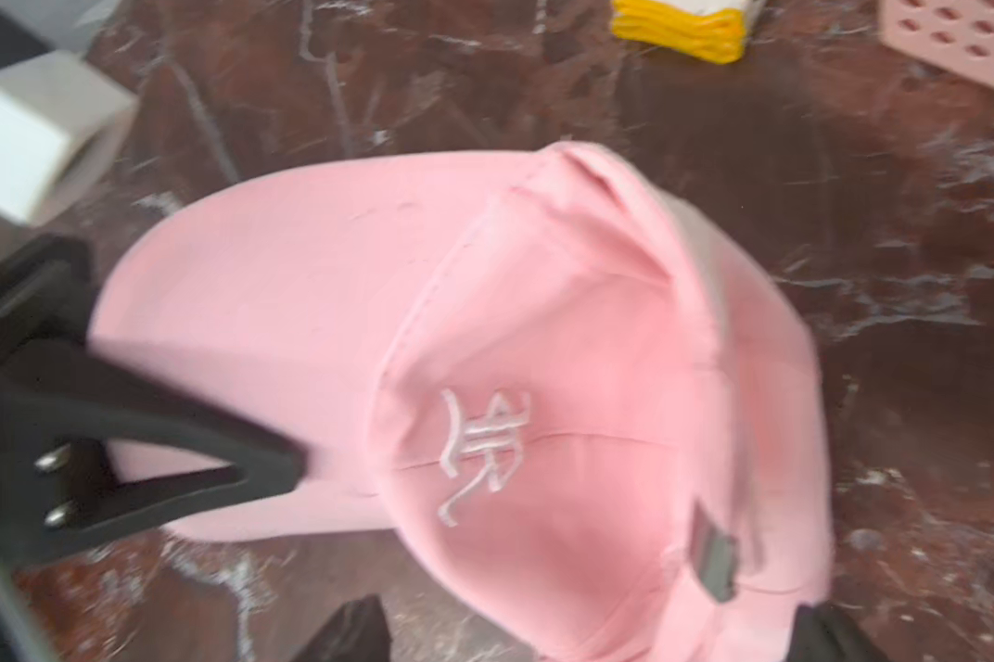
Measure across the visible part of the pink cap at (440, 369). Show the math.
Actual size ≈ 21.9 cm
Endpoints: (180, 214), (821, 597)
Size in pixels = √((821 − 180)² + (597 − 214)²) = 747 px
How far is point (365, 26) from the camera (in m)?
0.441
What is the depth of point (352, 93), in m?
0.425
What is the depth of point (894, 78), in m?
0.297
